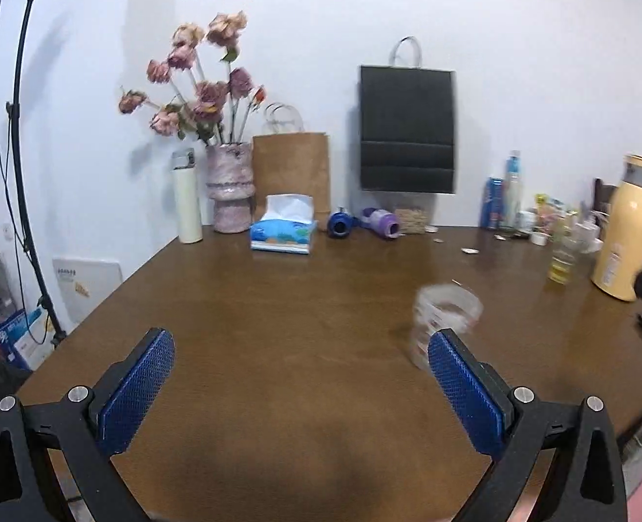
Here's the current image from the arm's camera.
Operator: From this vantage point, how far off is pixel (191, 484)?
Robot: 184 mm.
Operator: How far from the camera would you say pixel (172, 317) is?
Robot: 415 mm.
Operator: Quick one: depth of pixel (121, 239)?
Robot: 916 mm.
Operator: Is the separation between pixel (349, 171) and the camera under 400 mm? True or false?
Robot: False.
